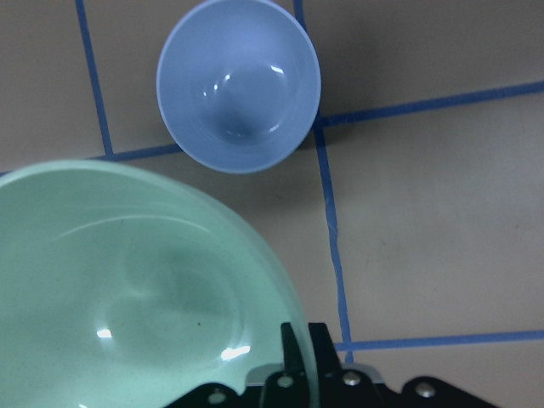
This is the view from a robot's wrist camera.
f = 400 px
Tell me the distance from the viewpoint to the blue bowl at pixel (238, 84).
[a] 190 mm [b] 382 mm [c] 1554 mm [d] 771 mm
b
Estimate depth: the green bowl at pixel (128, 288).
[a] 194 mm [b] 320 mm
a
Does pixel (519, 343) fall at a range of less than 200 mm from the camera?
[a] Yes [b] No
b
